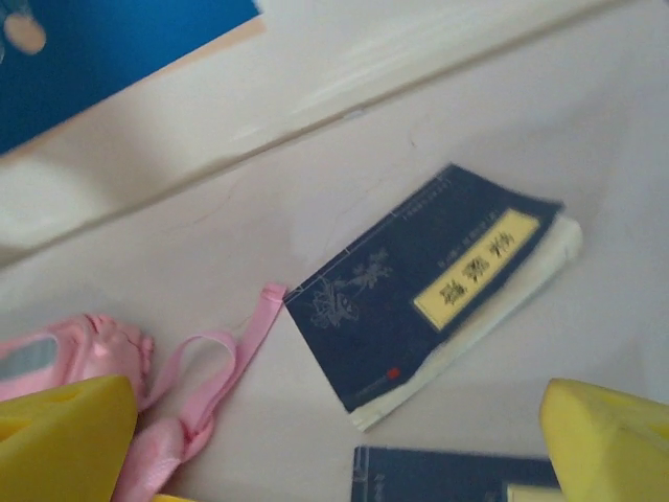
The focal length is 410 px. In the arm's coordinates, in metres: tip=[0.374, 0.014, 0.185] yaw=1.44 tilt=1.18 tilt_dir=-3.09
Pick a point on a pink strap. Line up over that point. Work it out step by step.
Pink strap: pixel (247, 348)
Spot straight below the gripper: (464, 501)
Offset right in the image ≈ -0.155 m
Offset up in the image ≈ 0.116 m
Image right, in the arm's axes = (cos(yaw), sin(yaw)) = (cos(1.44), sin(1.44)) = (0.130, 0.991)
Image up, in the arm's axes = (-sin(yaw), cos(yaw)) = (-0.991, 0.130)
Move = offset right × image right + offset up × image up = -0.155 × (0.130, 0.991) + 0.116 × (-0.991, 0.130) = (-0.135, -0.139) m
Target = tip + move = (0.374, 0.014) + (-0.135, -0.139) = (0.239, -0.125) m
Distance to move = √((-0.135)² + (-0.139)²) = 0.194 m
Already lined up (within 0.02 m)? 0.194 ≥ 0.02, so no
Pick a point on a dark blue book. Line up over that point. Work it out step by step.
Dark blue book: pixel (429, 276)
Spot straight below the gripper: (464, 501)
Offset right in the image ≈ 0.002 m
Offset up in the image ≈ 0.135 m
Image right, in the arm's axes = (cos(yaw), sin(yaw)) = (cos(1.44), sin(1.44)) = (0.130, 0.991)
Image up, in the arm's axes = (-sin(yaw), cos(yaw)) = (-0.991, 0.130)
Move = offset right × image right + offset up × image up = 0.002 × (0.130, 0.991) + 0.135 × (-0.991, 0.130) = (-0.134, 0.020) m
Target = tip + move = (0.374, 0.014) + (-0.134, 0.020) = (0.240, 0.034) m
Distance to move = √((-0.134)² + 0.020²) = 0.135 m
Already lined up (within 0.02 m)? 0.135 ≥ 0.02, so no
